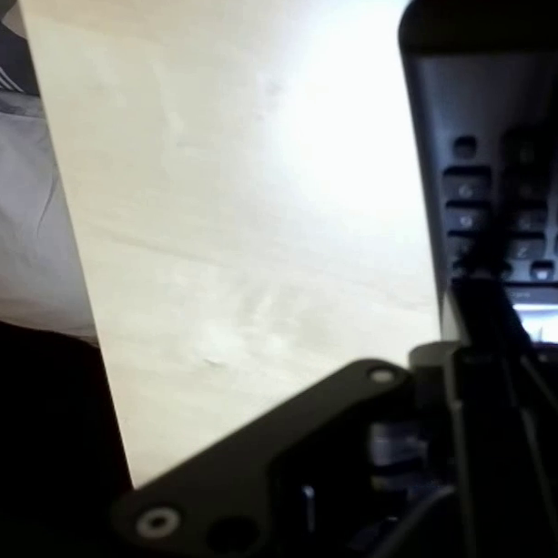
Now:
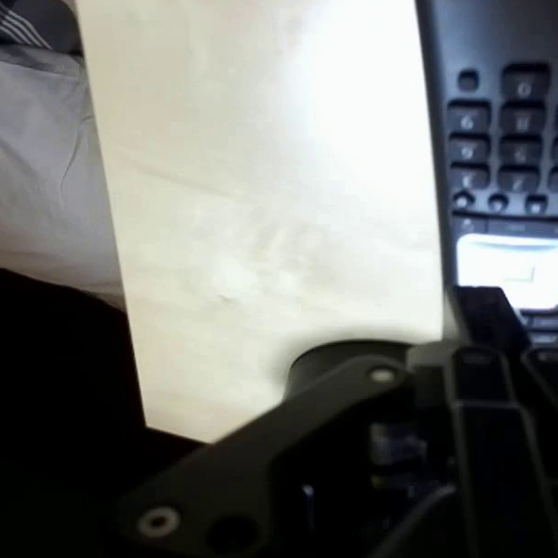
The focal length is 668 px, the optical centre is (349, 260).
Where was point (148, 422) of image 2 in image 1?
[136, 484]
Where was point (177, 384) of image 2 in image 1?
[163, 448]
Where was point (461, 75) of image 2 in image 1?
[457, 142]
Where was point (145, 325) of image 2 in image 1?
[127, 391]
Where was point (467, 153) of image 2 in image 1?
[466, 221]
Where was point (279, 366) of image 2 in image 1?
hidden
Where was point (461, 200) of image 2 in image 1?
[461, 269]
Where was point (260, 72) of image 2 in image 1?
[239, 138]
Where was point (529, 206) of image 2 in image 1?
[535, 272]
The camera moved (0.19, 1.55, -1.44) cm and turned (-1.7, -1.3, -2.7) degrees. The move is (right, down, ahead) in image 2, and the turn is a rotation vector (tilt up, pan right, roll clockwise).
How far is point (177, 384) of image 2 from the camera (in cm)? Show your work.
In image 1: (163, 448)
Lens distortion: small
With the camera's turn undone = (163, 448) rotated by (1.7, 1.3, 2.7) degrees = (173, 417)
Shift in y = 417 − 384 = 33 px
Pixels from centre = 417 − 260 = 157 px
Depth = (focal length × move down − pixels from centre × move ahead) / shift = (668 × 1.55 − 157 × (-1.44)) / 33 = (1035.4 − (-226.08)) / 33 = 1261.48 / 33 = 38.2 cm
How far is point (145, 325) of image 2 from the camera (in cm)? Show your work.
In image 1: (127, 391)
Lens distortion: small
With the camera's turn undone = (127, 391) rotated by (1.7, 1.3, 2.7) degrees = (139, 360)
Shift in y = 360 − 325 = 35 px
Pixels from centre = 360 − 260 = 100 px
Depth = (focal length × move down − pixels from centre × move ahead) / shift = (668 × 1.55 − 100 × (-1.44)) / 35 = (1035.4 − (-144)) / 35 = 1179.4 / 35 = 33.7 cm
